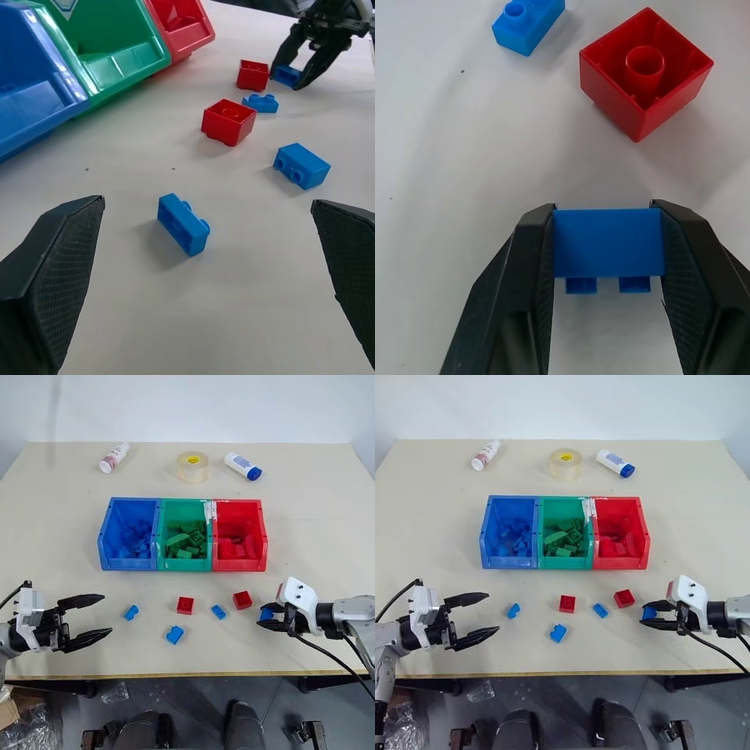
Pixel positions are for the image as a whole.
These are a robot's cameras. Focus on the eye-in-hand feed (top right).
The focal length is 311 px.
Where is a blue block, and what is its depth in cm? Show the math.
Position in the image: (608, 244)
Opposite edges: (607, 209), (609, 276)
Apparent size = sqrt((609 - 607)**2 + (276 - 209)**2) = 67 px
Actual size ~ 1.9 cm
Depth = focal length * actual size / apparent size = 311 * 1.9 / 67 = 8.8 cm
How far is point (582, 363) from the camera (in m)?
0.087
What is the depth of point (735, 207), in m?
0.109
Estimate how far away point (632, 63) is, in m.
0.107
